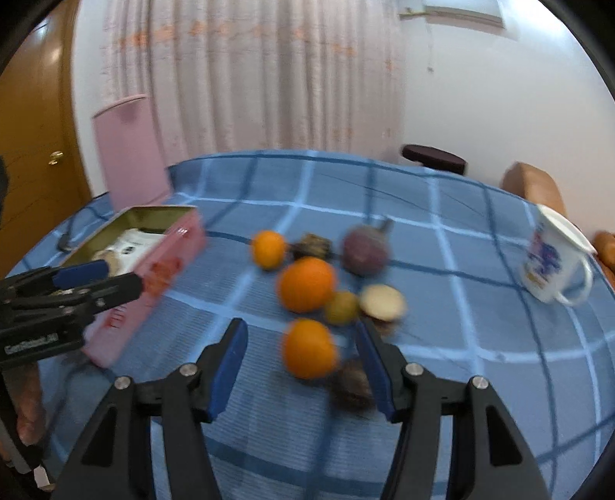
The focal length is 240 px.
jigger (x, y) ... not in view
the spot at (388,446) distance from lens (mm) ... 100
purple passion fruit pixel ... (363,250)
